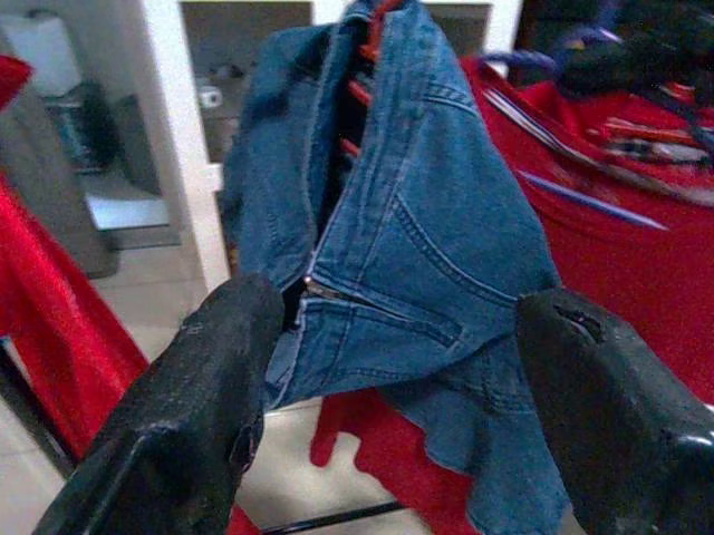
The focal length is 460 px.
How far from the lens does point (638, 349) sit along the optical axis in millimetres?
72

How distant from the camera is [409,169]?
0.292 m

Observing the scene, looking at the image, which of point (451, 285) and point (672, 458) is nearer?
point (672, 458)

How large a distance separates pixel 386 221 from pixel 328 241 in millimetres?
41

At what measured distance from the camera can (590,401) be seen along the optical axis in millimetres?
73

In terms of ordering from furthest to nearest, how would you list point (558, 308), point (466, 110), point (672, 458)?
point (466, 110) > point (558, 308) > point (672, 458)

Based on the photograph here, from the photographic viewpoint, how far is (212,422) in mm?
64

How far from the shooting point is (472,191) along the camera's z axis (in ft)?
0.954

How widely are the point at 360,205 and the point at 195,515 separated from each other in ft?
0.809

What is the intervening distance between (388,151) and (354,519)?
2.469ft

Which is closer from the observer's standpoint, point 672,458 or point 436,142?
point 672,458

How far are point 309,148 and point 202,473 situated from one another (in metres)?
0.273

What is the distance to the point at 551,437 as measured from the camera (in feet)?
0.283

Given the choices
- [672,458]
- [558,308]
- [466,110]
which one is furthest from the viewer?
[466,110]

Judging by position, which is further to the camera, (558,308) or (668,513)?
(558,308)

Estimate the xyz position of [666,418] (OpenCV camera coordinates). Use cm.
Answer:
(4.1, 2.0, 6.0)

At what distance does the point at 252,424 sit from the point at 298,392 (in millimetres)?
260

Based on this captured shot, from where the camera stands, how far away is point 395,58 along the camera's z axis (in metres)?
0.278

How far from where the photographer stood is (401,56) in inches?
10.94

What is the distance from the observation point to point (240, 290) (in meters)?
0.089

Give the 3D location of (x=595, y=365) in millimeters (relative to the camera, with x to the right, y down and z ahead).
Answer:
(37, 16, 72)

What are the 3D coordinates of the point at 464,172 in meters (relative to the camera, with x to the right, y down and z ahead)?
(0.066, -0.061, 0.288)
